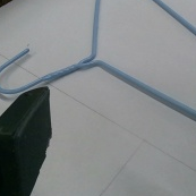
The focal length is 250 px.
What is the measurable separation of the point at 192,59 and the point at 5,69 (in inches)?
7.36

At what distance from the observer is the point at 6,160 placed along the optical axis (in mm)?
69

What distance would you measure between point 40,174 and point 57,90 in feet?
0.260

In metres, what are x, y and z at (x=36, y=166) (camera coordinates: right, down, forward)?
(-0.020, 0.023, 0.083)

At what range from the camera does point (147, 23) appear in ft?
0.864

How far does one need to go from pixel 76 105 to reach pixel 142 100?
0.055 meters

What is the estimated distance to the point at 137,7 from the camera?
28.5 cm

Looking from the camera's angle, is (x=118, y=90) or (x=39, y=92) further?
(x=118, y=90)

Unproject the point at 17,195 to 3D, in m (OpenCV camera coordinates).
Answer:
(-0.023, 0.028, 0.073)

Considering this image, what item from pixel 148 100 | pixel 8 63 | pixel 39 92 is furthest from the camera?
pixel 8 63

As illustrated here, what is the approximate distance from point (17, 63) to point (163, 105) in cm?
15.9

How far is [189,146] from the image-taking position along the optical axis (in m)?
0.167

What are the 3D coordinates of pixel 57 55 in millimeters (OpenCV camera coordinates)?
(-43, -45, 259)

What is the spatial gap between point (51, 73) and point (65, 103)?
0.045m

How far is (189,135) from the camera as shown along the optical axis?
0.172 metres

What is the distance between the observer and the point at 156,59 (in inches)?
8.88

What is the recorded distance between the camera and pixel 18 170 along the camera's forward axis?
0.230 feet

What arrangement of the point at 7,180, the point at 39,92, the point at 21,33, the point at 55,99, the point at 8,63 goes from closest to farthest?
the point at 7,180
the point at 39,92
the point at 55,99
the point at 8,63
the point at 21,33

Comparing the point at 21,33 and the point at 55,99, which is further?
the point at 21,33

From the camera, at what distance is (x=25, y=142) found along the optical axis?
0.073 m

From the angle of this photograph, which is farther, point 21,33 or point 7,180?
point 21,33

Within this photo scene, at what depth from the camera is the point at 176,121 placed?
0.181 metres

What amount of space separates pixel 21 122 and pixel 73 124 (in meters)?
0.126
